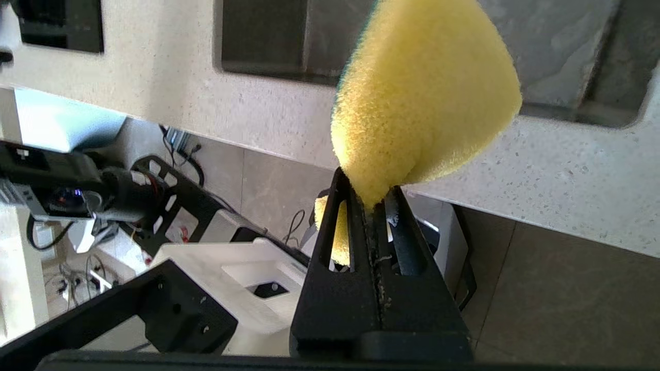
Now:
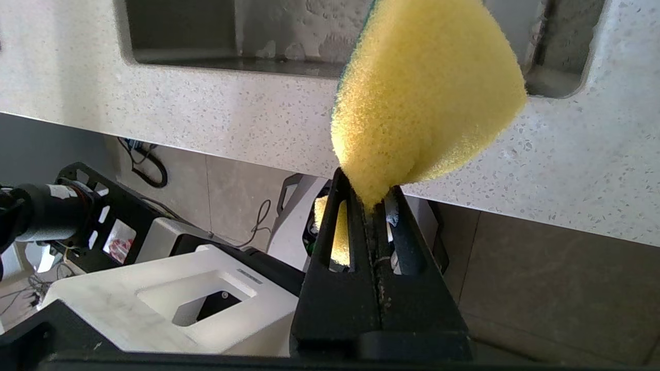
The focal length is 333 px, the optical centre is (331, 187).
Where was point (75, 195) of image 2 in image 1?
[149, 182]
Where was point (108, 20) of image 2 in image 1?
[206, 34]
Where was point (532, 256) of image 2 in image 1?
[562, 292]
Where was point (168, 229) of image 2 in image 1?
[229, 220]
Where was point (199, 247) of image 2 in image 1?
[256, 239]
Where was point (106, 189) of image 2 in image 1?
[175, 180]
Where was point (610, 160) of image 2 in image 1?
out of view
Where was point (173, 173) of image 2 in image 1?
[210, 177]
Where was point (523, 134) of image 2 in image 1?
[580, 158]
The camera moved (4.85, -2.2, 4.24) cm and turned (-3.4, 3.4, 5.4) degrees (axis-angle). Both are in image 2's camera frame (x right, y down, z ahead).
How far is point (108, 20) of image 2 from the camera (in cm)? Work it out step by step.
Same point in image 1: (206, 34)
Lens distortion: small
Without the rotation = (206, 34) rotated by (3.4, -3.4, -5.4) degrees = (163, 19)
Shift in x = 163 − 108 = 55 px
Pixels from centre = 163 − 331 = -168 px
Depth = (focal length × move right − pixels from centre × move ahead) ÷ shift = (333 × 4.85 − (-168) × 4.24) ÷ 55 = (1615.05 − (-712.32)) ÷ 55 = 2327.37 ÷ 55 = 42.3 cm
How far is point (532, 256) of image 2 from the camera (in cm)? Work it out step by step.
Same point in image 1: (562, 292)
Lens distortion: small
Without the rotation = (562, 292) rotated by (3.4, -3.4, -5.4) degrees = (538, 247)
Shift in y = 247 − 256 = -9 px, too small to triangulate
Depth ≈ 114.9 cm
